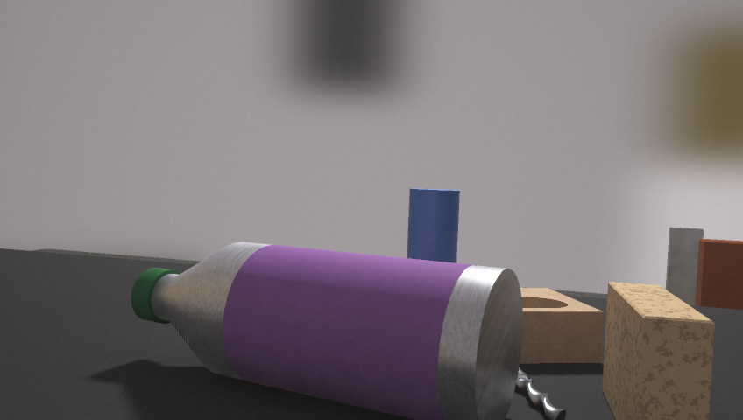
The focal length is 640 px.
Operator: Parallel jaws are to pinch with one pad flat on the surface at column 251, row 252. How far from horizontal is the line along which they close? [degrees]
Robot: 69
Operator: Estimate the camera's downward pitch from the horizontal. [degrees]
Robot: 3
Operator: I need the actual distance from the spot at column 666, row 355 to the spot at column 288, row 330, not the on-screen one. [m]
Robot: 0.152
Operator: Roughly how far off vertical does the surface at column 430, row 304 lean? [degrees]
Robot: 38
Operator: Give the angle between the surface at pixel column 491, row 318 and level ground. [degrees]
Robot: 90
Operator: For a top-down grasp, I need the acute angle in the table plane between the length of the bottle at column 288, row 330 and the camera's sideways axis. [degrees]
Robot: 28
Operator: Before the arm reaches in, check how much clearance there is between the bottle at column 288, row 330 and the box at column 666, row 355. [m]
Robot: 0.042
